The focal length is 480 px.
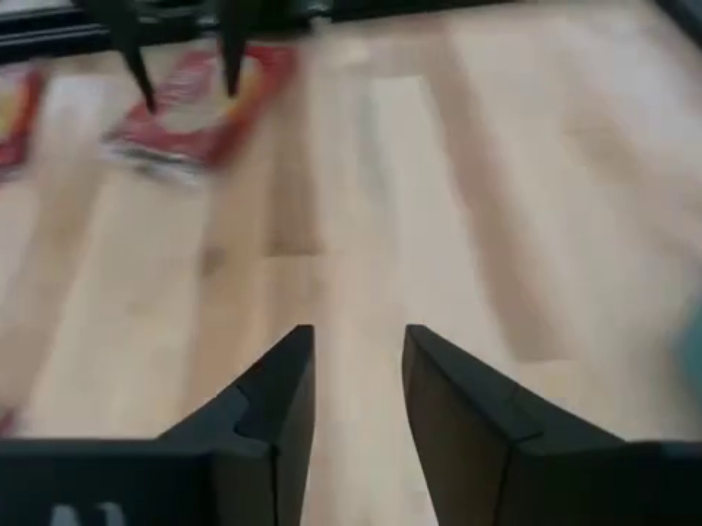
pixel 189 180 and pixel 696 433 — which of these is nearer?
pixel 696 433

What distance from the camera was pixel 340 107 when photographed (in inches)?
15.51

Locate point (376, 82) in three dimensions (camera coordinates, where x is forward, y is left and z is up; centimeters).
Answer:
(41.2, -2.1, 15.5)

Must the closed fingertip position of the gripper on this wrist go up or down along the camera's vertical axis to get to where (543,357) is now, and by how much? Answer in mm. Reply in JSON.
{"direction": "down", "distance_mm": 30}

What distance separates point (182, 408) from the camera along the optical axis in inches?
9.77

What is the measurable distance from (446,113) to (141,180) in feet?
0.80

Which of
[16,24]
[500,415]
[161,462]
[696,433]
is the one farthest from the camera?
[16,24]

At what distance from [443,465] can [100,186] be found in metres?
0.36

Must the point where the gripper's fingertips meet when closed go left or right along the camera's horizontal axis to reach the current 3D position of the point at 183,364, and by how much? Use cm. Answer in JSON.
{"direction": "left", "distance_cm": 9.8}

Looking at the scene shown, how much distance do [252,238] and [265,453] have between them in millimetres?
269

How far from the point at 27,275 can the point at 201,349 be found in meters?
0.15

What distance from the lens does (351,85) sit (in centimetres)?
41.1

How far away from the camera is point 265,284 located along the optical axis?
293mm

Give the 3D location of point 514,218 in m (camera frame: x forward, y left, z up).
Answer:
(0.314, -0.104, 0.029)

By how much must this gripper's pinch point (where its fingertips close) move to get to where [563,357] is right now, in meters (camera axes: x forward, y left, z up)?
(0.148, -0.109, -0.030)

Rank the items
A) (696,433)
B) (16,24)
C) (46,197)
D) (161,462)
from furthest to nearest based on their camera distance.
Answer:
1. (16,24)
2. (46,197)
3. (696,433)
4. (161,462)

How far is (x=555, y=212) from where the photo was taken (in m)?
0.32

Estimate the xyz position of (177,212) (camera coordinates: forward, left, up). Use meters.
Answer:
(0.333, 0.125, 0.036)

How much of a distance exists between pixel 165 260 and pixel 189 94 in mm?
166

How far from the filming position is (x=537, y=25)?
0.45 metres

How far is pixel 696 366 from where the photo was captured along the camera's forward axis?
0.24 metres

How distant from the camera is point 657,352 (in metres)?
0.26

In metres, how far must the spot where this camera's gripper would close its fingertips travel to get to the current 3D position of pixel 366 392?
0.15

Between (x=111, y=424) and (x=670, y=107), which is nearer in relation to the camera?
(x=111, y=424)

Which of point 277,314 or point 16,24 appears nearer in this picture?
point 277,314

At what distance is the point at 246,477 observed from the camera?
0.149 ft

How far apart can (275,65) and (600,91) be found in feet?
0.87
